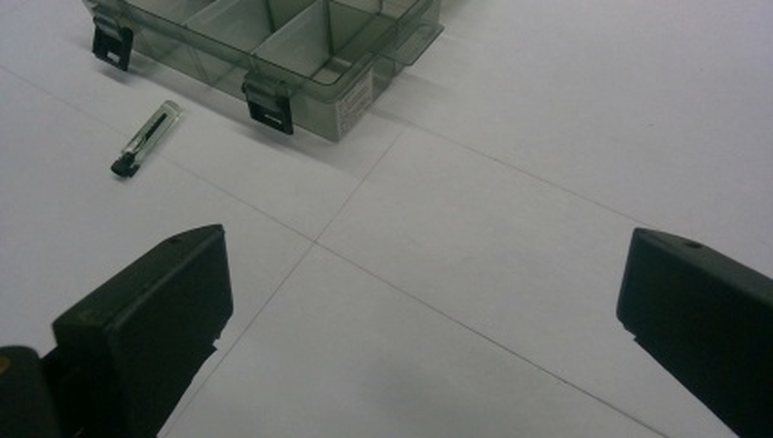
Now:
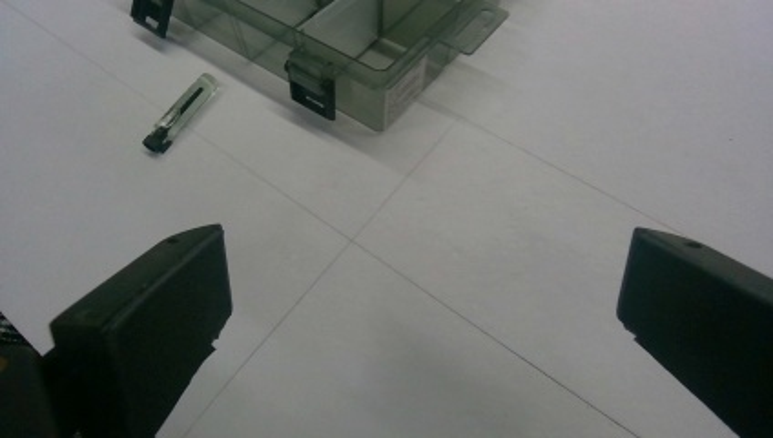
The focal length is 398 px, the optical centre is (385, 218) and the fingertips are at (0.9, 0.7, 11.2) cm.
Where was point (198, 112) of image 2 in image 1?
[163, 136]
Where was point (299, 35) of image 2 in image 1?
[253, 59]
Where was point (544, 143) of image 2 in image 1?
[487, 140]
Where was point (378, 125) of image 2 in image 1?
[333, 135]
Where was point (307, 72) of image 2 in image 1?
[262, 91]
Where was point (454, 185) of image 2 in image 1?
[408, 184]
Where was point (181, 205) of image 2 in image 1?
[151, 223]
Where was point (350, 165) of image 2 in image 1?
[310, 174]
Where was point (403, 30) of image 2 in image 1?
[352, 48]
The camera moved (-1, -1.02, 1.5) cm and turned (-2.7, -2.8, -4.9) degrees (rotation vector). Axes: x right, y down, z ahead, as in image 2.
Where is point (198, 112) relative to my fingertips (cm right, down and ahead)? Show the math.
Match in image 1: (163, 136)
Lens distortion: small
Without the rotation = (163, 136) rotated by (2.7, 2.8, 4.9) degrees = (194, 101)
Parallax in y = 101 - 112 = -11 px
Pixels from centre = 101 - 218 = -117 px
Depth = (focal length × move down - pixels from centre × move ahead) / parallax = (398 × (-1.02) - (-117) × 1.5) / (-11) = (-405.96 - (-175.5)) / (-11) = -230.46 / (-11) = 21.0 cm
Right of the camera = (x - centre x) × depth / focal length = (198 - 385) × 21.0 / 398 = -9.9 cm
Down from the camera = (y - centre y) × depth / focal length = (112 - 218) × 21.0 / 398 = -5.6 cm
From the fingertips = (right, down, depth) - fingertips = (-9.9, -5.6, 21.0) - (0.9, 0.7, 11.2) = (-10.8, -6.3, 9.8) cm
Is that point where the fingertips would close? no
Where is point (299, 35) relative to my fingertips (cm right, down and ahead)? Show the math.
Match in image 1: (253, 59)
Lens distortion: small, but the shift is too small to rely on once the turn is undone
Depth ≈ 18.0 cm
Right of the camera = (x - centre x) × depth / focal length = (299 - 385) × 18.0 / 398 = -3.9 cm
Down from the camera = (y - centre y) × depth / focal length = (35 - 218) × 18.0 / 398 = -8.3 cm
From the fingertips = (right, down, depth) - fingertips = (-3.9, -8.3, 18.0) - (0.9, 0.7, 11.2) = (-4.8, -9.0, 6.8) cm
Is that point where the fingertips would close? no
